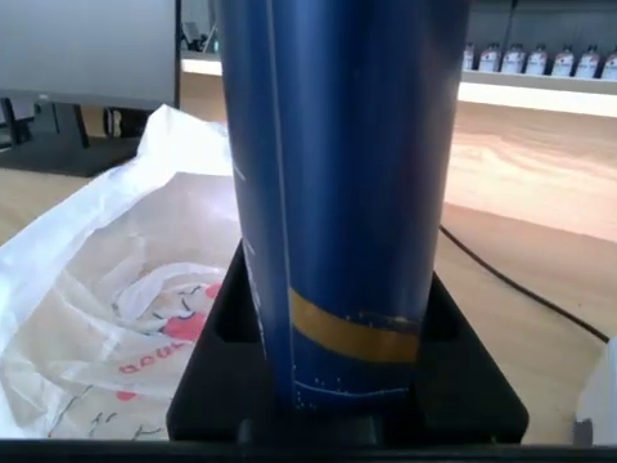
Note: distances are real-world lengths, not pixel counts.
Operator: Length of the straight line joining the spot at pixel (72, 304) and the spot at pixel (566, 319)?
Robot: about 16.1 inches
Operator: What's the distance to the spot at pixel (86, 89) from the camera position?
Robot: about 26.3 inches
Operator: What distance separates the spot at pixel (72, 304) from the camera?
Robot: about 12.8 inches
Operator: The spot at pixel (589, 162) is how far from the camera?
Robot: about 18.6 inches
